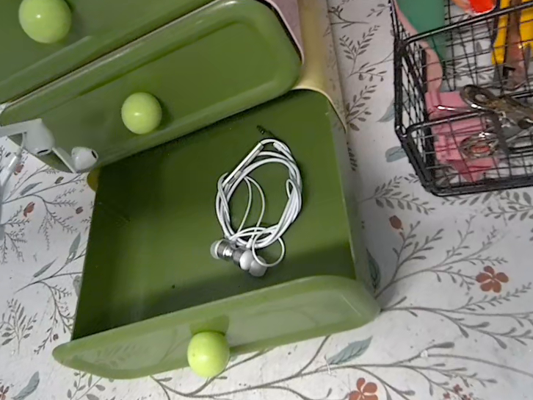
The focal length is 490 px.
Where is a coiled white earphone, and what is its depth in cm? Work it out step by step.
Pixel: (245, 239)
Opposite edges: (237, 262), (277, 140)
Size in pixels = √((277 − 237)² + (262 − 140)²) = 128 px
Actual size ≈ 9.5 cm
Depth = focal length × actual size ÷ size in pixels = 490 × 9.5 ÷ 128 = 36.4 cm
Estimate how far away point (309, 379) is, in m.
0.290
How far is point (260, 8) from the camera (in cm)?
25.7
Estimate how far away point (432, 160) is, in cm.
31.0
